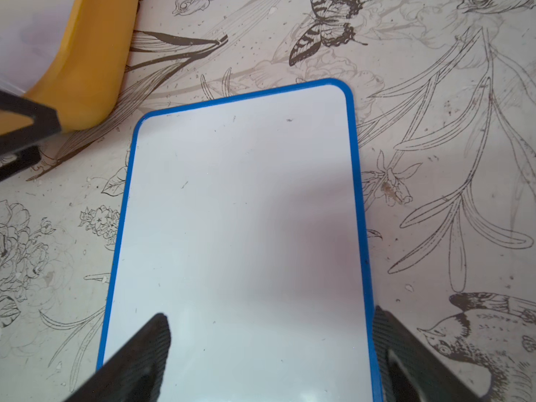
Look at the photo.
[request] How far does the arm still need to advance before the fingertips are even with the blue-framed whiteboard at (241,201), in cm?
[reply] ~11.4 cm
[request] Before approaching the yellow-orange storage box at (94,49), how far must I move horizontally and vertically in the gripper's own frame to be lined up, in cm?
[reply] left by 16.6 cm, up by 9.4 cm
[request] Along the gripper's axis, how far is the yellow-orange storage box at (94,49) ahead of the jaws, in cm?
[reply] ~19.3 cm
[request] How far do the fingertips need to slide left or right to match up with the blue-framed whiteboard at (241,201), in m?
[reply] left by 0.026 m
